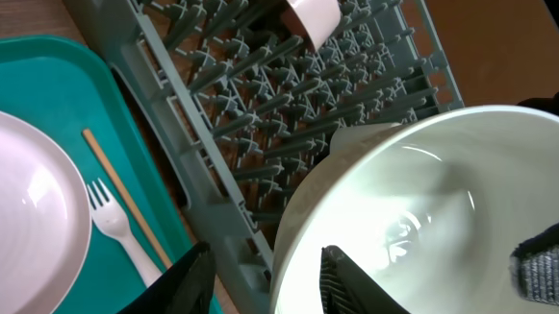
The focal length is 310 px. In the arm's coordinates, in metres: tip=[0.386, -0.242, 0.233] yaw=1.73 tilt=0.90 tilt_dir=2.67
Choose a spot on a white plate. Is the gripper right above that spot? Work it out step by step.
White plate: pixel (24, 213)
Going straight down, the gripper lands at: (113, 230)
Offset right in the picture ≈ -0.065 m
Offset up in the picture ≈ 0.012 m
Picture right, in the arm's axes = (cos(yaw), sin(yaw)) = (cos(1.73), sin(1.73)) = (-0.159, 0.987)
Picture up, in the arm's axes = (-sin(yaw), cos(yaw)) = (-0.987, -0.159)
Move = offset right × picture right + offset up × picture up = -0.065 × (-0.159, 0.987) + 0.012 × (-0.987, -0.159) = (-0.002, -0.066) m
Goal = tip + move = (0.386, -0.242) + (-0.002, -0.066) = (0.384, -0.308) m
Distance to move = √((-0.002)² + (-0.066)²) = 0.066 m
Lined up (within 0.02 m)? 0.066 ≥ 0.02, so no
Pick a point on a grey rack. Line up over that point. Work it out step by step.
Grey rack: pixel (244, 118)
Going straight down, the gripper lands at: (113, 230)
Offset right in the picture ≈ 0.087 m
Offset up in the picture ≈ 0.100 m
Picture right, in the arm's axes = (cos(yaw), sin(yaw)) = (cos(1.73), sin(1.73)) = (-0.159, 0.987)
Picture up, in the arm's axes = (-sin(yaw), cos(yaw)) = (-0.987, -0.159)
Move = offset right × picture right + offset up × picture up = 0.087 × (-0.159, 0.987) + 0.100 × (-0.987, -0.159) = (-0.113, 0.070) m
Goal = tip + move = (0.386, -0.242) + (-0.113, 0.070) = (0.273, -0.172) m
Distance to move = √((-0.113)² + 0.070²) = 0.133 m
Lined up already (within 0.02 m)? 0.133 ≥ 0.02, so no
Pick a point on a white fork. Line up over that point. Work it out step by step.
White fork: pixel (110, 218)
Going straight down, the gripper lands at: (113, 230)
Offset right in the picture ≈ -0.003 m
Offset up in the picture ≈ 0.010 m
Picture right, in the arm's axes = (cos(yaw), sin(yaw)) = (cos(1.73), sin(1.73)) = (-0.159, 0.987)
Picture up, in the arm's axes = (-sin(yaw), cos(yaw)) = (-0.987, -0.159)
Move = offset right × picture right + offset up × picture up = -0.003 × (-0.159, 0.987) + 0.010 × (-0.987, -0.159) = (-0.009, -0.005) m
Goal = tip + move = (0.386, -0.242) + (-0.009, -0.005) = (0.377, -0.247) m
Distance to move = √((-0.009)² + (-0.005)²) = 0.010 m
Lined up already (within 0.02 m)? 0.010 < 0.02, so yes
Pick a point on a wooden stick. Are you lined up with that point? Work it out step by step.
Wooden stick: pixel (87, 132)
Going straight down, the gripper lands at: (113, 230)
Offset right in the picture ≈ -0.030 m
Offset up in the picture ≈ 0.084 m
Picture right, in the arm's axes = (cos(yaw), sin(yaw)) = (cos(1.73), sin(1.73)) = (-0.159, 0.987)
Picture up, in the arm's axes = (-sin(yaw), cos(yaw)) = (-0.987, -0.159)
Move = offset right × picture right + offset up × picture up = -0.030 × (-0.159, 0.987) + 0.084 × (-0.987, -0.159) = (-0.078, -0.043) m
Goal = tip + move = (0.386, -0.242) + (-0.078, -0.043) = (0.308, -0.285) m
Distance to move = √((-0.078)² + (-0.043)²) = 0.089 m
Lined up (within 0.02 m)? 0.089 ≥ 0.02, so no
